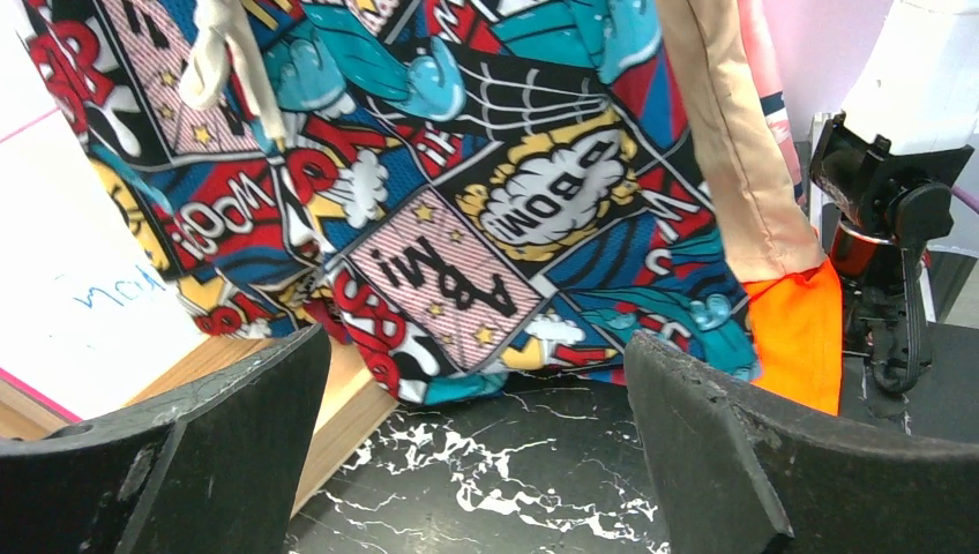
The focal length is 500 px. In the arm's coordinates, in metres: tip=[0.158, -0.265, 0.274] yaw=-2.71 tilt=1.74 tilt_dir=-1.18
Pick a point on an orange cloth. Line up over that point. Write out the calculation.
Orange cloth: pixel (797, 300)
Spot straight below the gripper: below the picture
Offset right in the picture ~ 0.229 m
Offset up in the picture ~ 0.215 m
Picture right, in the arm's axes = (cos(yaw), sin(yaw)) = (cos(-2.71), sin(-2.71)) = (-0.908, -0.418)
Picture up, in the arm's axes = (-sin(yaw), cos(yaw)) = (0.418, -0.908)
Move = offset right * picture right + offset up * picture up = 0.229 * (-0.908, -0.418) + 0.215 * (0.418, -0.908) = (-0.118, -0.291) m
Target = tip + move = (0.158, -0.265) + (-0.118, -0.291) = (0.040, -0.556) m
Distance to move = sqrt((-0.118)**2 + (-0.291)**2) = 0.314 m
Lined up before the move (within 0.02 m)? 0.314 >= 0.02, so no
